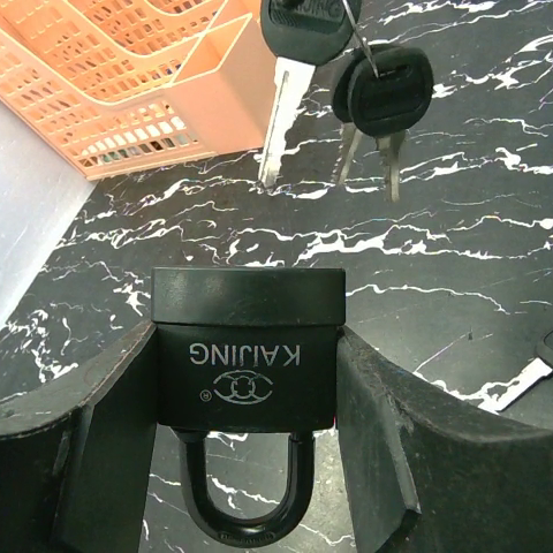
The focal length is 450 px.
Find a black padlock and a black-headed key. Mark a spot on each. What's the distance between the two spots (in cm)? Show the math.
Black padlock: at (247, 334), depth ~ 12.3 cm
Black-headed key: at (388, 98), depth ~ 14.0 cm
Difference across the image ~ 8.4 cm
Depth difference = 14.0 - 12.3 = 1.7 cm
Distance = sqrt(difference across the image**2 + depth difference**2) = sqrt(8.4**2 + 1.7**2) = 8.6 cm
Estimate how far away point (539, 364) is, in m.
0.204
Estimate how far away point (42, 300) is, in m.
0.504
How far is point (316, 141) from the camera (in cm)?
40.0
